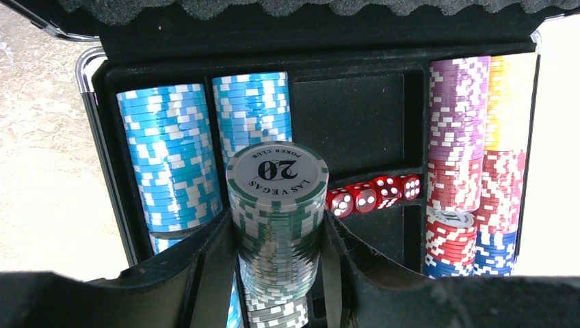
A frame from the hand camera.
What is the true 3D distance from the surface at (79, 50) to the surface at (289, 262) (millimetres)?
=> 152 millimetres.
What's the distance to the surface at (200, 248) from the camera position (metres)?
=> 0.092 metres.
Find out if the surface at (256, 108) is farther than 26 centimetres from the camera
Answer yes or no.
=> No.
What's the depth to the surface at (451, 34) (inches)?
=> 7.1 inches.
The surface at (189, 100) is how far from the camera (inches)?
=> 5.3 inches.
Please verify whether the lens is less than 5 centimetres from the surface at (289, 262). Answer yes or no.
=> No.
